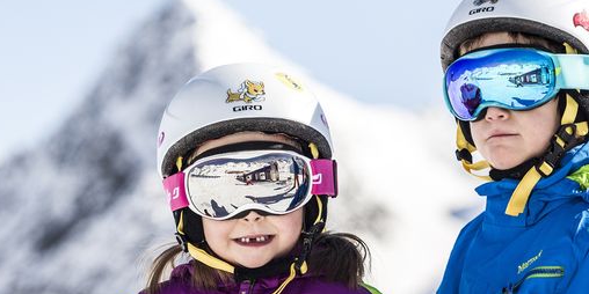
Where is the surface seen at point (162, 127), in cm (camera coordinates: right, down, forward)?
(-49, -7, 344)

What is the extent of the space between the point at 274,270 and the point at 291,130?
503mm

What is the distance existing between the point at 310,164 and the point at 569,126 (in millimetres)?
883

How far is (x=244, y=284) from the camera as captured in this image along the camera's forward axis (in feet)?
10.5

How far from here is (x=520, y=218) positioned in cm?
322

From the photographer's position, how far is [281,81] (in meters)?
3.41

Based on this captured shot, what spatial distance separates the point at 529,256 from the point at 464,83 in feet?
2.15

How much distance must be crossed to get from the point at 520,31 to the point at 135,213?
63372 millimetres

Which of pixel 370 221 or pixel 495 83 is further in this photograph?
pixel 370 221

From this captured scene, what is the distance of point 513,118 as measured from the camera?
10.8 feet

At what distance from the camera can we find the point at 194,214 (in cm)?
341

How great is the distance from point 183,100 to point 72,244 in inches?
2646

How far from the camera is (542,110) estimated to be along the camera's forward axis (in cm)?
324

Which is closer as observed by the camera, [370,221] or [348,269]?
[348,269]

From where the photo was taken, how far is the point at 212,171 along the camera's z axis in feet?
10.7

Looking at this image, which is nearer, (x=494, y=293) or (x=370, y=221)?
(x=494, y=293)

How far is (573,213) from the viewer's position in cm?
299

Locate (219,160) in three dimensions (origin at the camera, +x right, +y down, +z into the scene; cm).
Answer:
(-26, 5, 325)

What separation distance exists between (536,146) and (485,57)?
13.9 inches

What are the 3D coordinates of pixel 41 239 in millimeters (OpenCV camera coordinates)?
(-20026, 7287, 72964)

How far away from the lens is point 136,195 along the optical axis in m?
67.6
